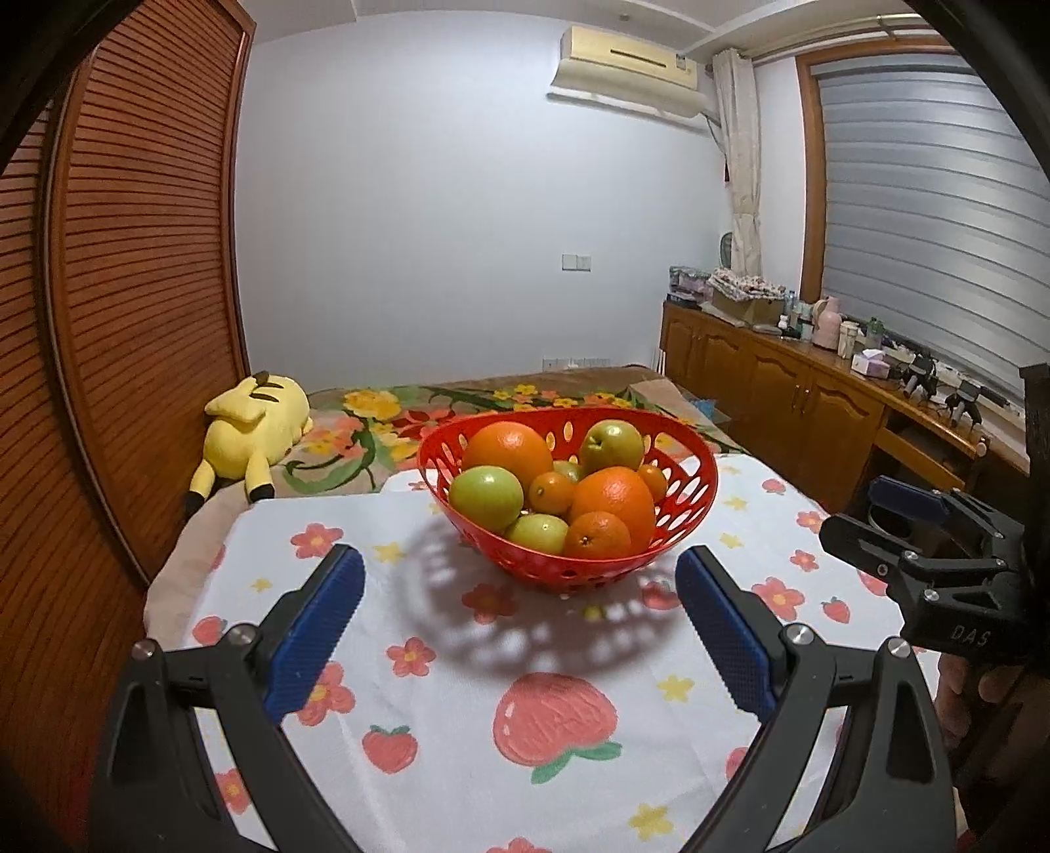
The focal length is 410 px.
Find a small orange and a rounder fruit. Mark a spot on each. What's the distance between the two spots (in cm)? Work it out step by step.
Small orange: pixel (596, 534), depth ≈ 25.0 cm
Rounder fruit: pixel (508, 445), depth ≈ 32.4 cm
Offset in the image plane ≈ 8.0 cm
Depth offset = 32.4 − 25.0 = 7.4 cm
Straight-line distance = √(offset in the image plane² + depth offset²) = √(8.0² + 7.4²) = 10.9 cm
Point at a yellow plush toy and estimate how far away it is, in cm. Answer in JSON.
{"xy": [264, 416], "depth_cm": 84.8}
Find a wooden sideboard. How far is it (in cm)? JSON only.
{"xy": [825, 424], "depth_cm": 121.6}
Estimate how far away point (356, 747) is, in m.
0.177
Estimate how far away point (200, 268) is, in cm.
72.2
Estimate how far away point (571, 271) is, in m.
2.073
